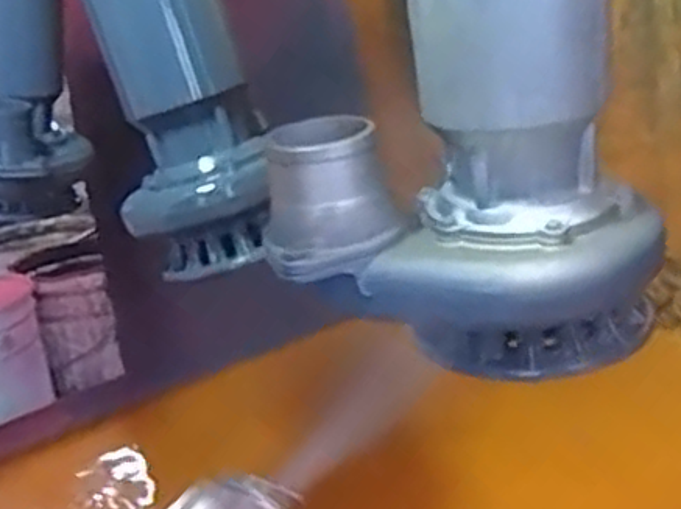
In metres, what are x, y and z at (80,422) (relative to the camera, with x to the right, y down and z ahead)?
(-0.472, 0.305, 1.748)

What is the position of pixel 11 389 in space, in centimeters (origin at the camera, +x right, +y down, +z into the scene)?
(-61.1, 25.2, 179.3)

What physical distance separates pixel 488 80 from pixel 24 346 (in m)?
1.50

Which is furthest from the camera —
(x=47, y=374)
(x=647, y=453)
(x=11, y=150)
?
(x=47, y=374)

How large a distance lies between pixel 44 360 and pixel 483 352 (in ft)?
4.85

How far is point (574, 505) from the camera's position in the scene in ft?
4.40

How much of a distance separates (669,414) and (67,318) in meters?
1.15

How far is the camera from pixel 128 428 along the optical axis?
1.74 meters

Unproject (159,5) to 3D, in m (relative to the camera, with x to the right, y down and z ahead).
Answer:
(-0.163, -0.225, 0.872)

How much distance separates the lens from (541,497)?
1.35 metres

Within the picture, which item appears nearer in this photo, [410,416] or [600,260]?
[600,260]

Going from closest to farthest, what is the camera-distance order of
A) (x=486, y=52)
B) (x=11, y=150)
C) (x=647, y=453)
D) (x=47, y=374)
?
1. (x=486, y=52)
2. (x=11, y=150)
3. (x=647, y=453)
4. (x=47, y=374)

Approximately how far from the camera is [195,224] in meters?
0.90

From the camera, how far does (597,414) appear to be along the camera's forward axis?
1474 mm

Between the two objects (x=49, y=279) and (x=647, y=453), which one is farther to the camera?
(x=49, y=279)

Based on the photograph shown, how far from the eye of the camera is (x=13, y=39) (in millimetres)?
1208

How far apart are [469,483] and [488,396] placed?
0.632 ft

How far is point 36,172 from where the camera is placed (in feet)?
3.80

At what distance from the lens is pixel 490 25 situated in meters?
0.55

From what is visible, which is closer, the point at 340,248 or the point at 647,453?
the point at 340,248

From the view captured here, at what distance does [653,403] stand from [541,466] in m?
0.23

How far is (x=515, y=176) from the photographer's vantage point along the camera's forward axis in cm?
58.6
